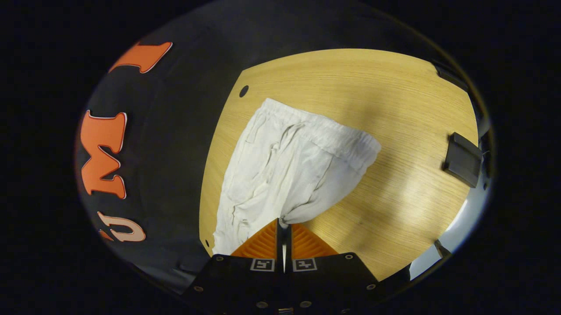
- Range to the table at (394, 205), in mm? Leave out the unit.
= 131
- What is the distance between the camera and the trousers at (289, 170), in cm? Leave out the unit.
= 23.4
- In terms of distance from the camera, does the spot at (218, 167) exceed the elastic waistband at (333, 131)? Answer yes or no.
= yes
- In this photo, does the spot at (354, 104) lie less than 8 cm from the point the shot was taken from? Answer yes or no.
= no
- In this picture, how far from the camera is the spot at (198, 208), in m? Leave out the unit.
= 0.617
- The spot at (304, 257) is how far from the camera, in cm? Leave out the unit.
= 7.3
